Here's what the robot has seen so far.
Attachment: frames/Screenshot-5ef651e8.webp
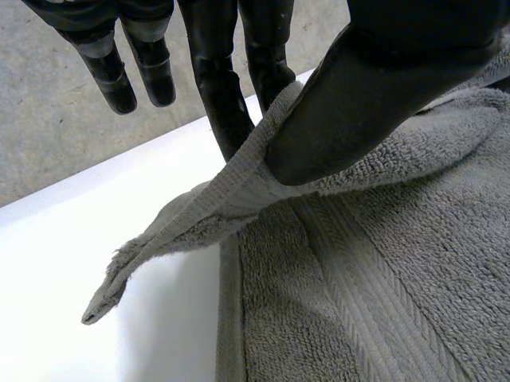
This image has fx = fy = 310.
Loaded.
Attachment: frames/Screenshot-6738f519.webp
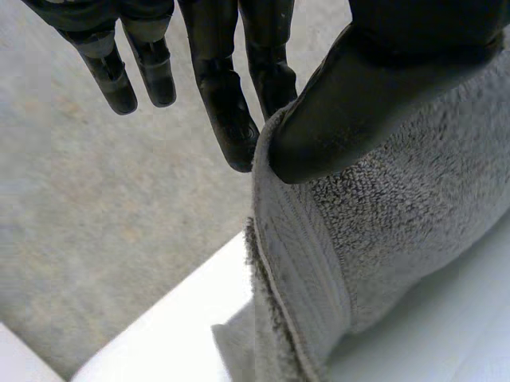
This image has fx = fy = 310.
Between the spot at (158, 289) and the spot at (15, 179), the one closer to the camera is the spot at (15, 179).
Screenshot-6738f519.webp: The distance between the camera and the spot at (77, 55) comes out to 23.3 inches.
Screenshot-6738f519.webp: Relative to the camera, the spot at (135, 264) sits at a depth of 25.2 inches.
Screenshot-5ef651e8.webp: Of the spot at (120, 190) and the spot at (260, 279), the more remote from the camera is the spot at (120, 190).
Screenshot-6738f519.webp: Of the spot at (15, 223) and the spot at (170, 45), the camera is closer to the spot at (15, 223).
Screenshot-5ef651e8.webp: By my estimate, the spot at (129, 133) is 25.6 inches from the camera.
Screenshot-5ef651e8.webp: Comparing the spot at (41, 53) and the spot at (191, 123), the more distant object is the spot at (191, 123).
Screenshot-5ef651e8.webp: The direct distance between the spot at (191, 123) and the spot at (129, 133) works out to 5.2 inches.
